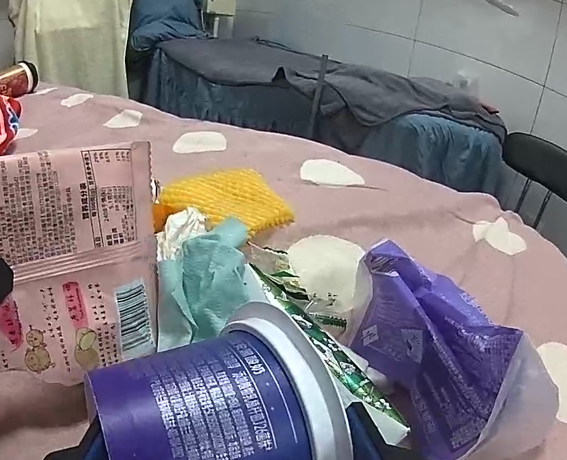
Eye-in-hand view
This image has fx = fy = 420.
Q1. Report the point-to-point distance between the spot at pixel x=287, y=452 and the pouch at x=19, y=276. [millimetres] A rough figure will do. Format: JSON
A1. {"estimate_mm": 119}

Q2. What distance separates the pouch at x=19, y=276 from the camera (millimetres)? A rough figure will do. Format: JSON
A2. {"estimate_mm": 140}

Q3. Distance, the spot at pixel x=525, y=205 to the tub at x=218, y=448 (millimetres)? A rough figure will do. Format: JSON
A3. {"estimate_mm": 1315}

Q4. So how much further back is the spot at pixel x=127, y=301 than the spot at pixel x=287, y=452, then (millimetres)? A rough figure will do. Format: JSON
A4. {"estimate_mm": 72}

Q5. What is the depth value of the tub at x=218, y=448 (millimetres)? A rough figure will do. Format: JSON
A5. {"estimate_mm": 94}

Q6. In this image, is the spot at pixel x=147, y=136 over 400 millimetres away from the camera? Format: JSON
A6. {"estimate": true}

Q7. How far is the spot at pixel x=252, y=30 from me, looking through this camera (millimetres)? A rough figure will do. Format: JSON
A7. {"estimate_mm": 2622}

